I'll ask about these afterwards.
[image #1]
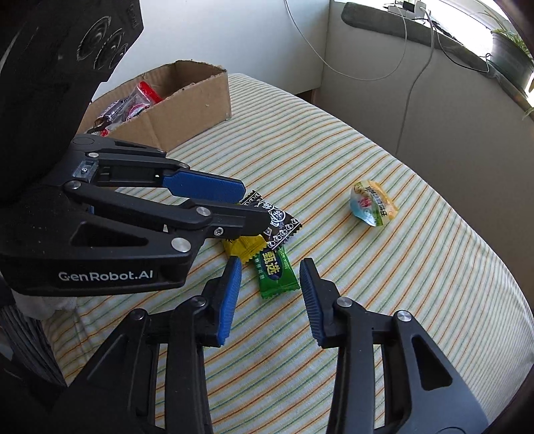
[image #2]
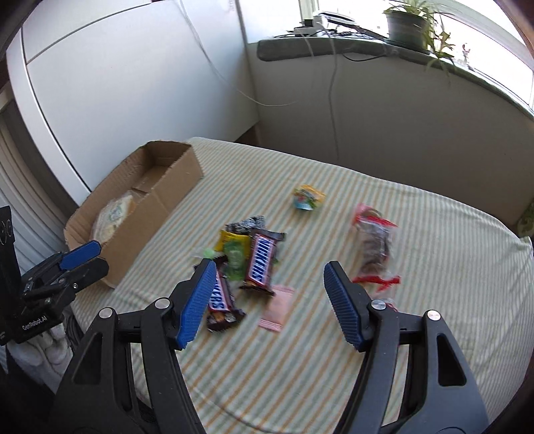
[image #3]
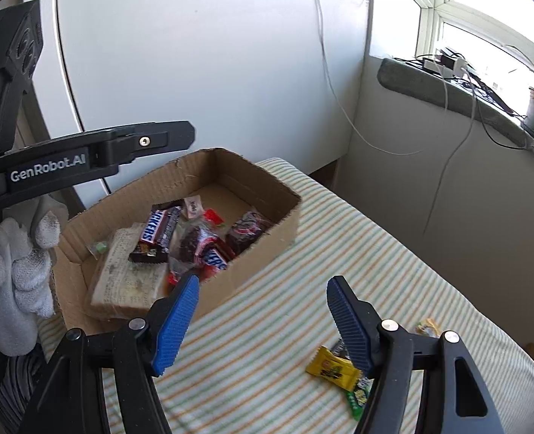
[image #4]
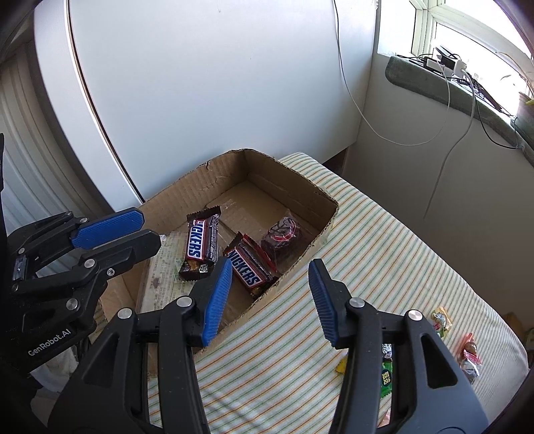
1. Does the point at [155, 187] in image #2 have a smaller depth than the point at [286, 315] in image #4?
no
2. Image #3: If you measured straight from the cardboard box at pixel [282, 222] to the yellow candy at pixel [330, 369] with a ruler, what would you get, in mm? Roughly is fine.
137 mm
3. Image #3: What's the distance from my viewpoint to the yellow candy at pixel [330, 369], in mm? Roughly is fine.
158 mm
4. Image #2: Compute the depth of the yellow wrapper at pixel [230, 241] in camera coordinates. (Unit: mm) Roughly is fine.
235 mm
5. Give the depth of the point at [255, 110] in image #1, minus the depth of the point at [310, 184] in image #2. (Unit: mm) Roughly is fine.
-49 mm
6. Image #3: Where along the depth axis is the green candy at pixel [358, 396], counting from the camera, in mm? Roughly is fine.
144 mm
